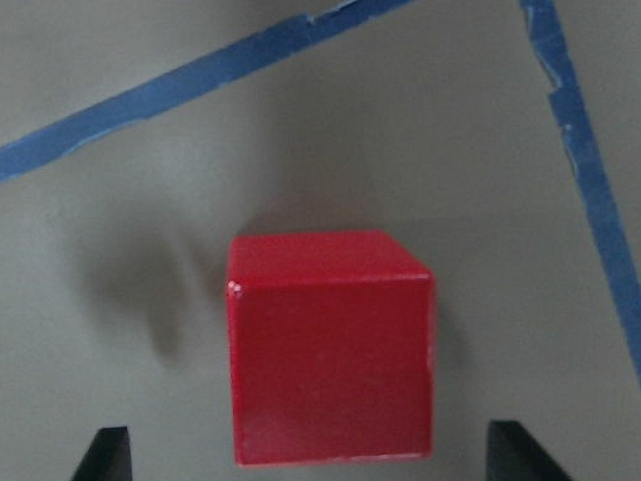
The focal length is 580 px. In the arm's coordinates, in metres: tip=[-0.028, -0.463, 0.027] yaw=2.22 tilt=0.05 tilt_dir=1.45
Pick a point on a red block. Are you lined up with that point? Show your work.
Red block: pixel (333, 310)
Where the gripper would land: (304, 437)
Error right in the picture ≈ 0.005 m
Error up in the picture ≈ 0.043 m
Picture right, in the arm's axes = (cos(yaw), sin(yaw)) = (cos(2.22), sin(2.22)) = (-0.605, 0.797)
Picture up, in the arm's axes = (-sin(yaw), cos(yaw)) = (-0.797, -0.605)
Move = error right × picture right + error up × picture up = 0.005 × (-0.605, 0.797) + 0.043 × (-0.797, -0.605) = (-0.037, -0.022) m
Target = tip + move = (-0.028, -0.463) + (-0.037, -0.022) = (-0.065, -0.485) m
Length of the move = √((-0.037)² + (-0.022)²) = 0.043 m
Lined up (within 0.02 m)? 0.043 ≥ 0.02, so no
